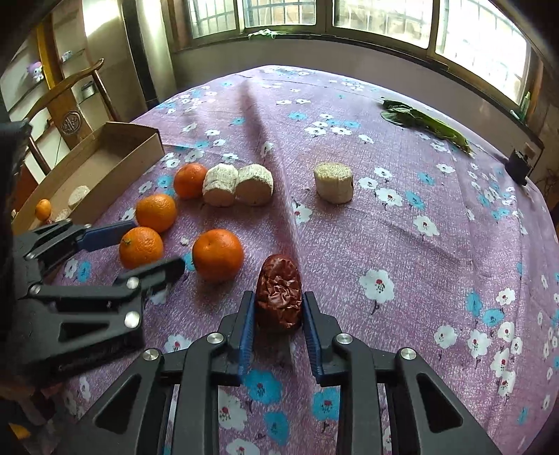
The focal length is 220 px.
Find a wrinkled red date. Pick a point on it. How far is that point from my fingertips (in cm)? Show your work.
Where the fingertips would meet: at (278, 300), depth ≈ 12.9 cm
Wrinkled red date: at (279, 290), depth ≈ 11.2 cm
Ahead = object depth - fingertip depth = 11.2 - 12.9 = -1.7 cm
Right of the fingertips ≈ 0.1 cm
Down from the fingertips ≈ -1.0 cm
Straight-line distance = √(ahead² + right² + down²) = √((-1.7)² + 0.1² + (-1.0)²) = 2.0 cm
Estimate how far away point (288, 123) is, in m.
0.260
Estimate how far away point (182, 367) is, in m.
0.064
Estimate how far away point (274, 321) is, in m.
0.105
